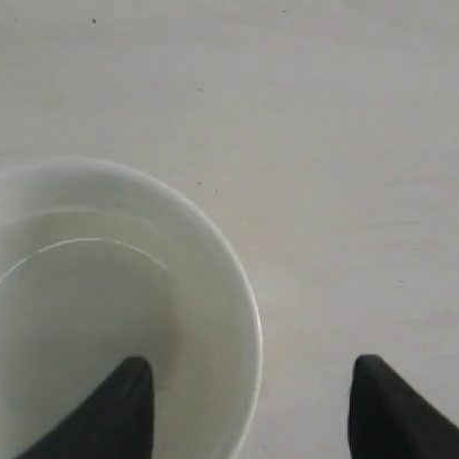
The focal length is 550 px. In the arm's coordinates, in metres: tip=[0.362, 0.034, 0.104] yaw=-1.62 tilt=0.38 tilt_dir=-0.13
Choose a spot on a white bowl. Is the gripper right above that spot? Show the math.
White bowl: at (53, 270)
Where the gripper would land: (244, 348)
Offset right in the image ≈ -0.075 m
Offset up in the image ≈ 0.024 m
Image right, in the arm's axes = (cos(yaw), sin(yaw)) = (cos(-1.62), sin(-1.62)) = (-0.049, -0.999)
Image up, in the arm's axes = (-sin(yaw), cos(yaw)) = (0.999, -0.049)
Move = offset right × image right + offset up × image up = -0.075 × (-0.049, -0.999) + 0.024 × (0.999, -0.049) = (0.028, 0.074) m
Target = tip + move = (0.362, 0.034) + (0.028, 0.074) = (0.390, 0.108) m
Length of the move = √(0.028² + 0.074²) = 0.079 m
Lined up (within 0.02 m)? 0.079 ≥ 0.02, so no
